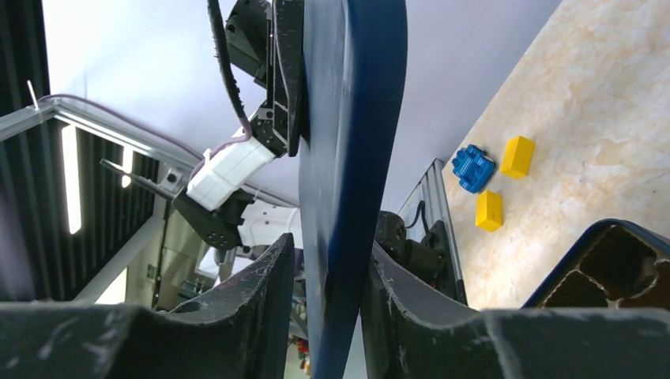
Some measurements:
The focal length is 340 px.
- Actual length of the yellow brick at pixel (515, 166), please.
A. 8.0 centimetres
B. 11.5 centimetres
C. 5.6 centimetres
- C
- How wide must the gripper open to fit around the yellow brick at pixel (515, 166)?
A. 3.3 centimetres
B. 7.3 centimetres
- A
- What's the range from the camera to the yellow brick at pixel (515, 166)?
A. 44.4 centimetres
B. 77.0 centimetres
- A
